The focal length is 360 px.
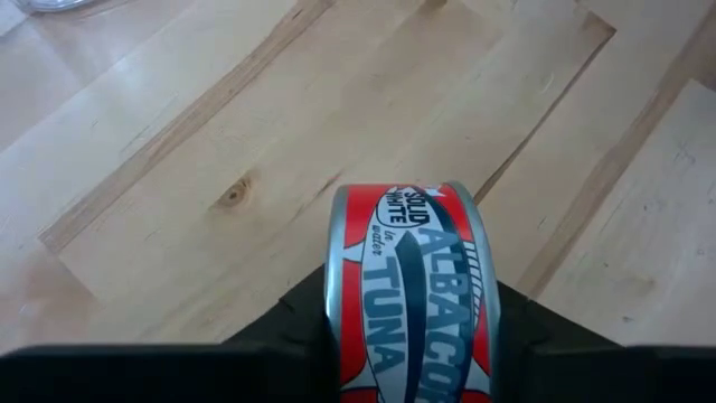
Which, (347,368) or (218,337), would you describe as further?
(218,337)

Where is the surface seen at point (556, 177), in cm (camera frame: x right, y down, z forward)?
(9.1, -1.3, 16.7)

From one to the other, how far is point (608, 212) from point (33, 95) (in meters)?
0.270

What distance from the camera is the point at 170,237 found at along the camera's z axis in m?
0.152

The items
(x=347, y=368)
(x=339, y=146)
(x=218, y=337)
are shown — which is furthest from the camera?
(x=339, y=146)

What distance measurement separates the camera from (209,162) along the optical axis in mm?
162

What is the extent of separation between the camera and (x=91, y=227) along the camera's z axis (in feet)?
0.498

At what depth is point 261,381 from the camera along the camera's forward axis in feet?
0.120

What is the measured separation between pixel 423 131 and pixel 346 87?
0.043 m

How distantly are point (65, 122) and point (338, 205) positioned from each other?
156 millimetres

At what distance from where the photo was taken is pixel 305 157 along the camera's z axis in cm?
16.4

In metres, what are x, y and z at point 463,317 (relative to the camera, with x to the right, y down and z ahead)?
(0.020, 0.022, 0.069)

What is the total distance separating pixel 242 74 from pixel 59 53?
0.088 metres

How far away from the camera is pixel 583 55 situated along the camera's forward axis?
7.36 inches

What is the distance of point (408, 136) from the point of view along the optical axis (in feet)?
0.557

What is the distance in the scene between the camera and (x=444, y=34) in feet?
0.611

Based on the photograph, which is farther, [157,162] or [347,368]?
[157,162]

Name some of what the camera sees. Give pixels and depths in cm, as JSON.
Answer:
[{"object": "tuna can", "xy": [408, 293], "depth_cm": 7.1}]
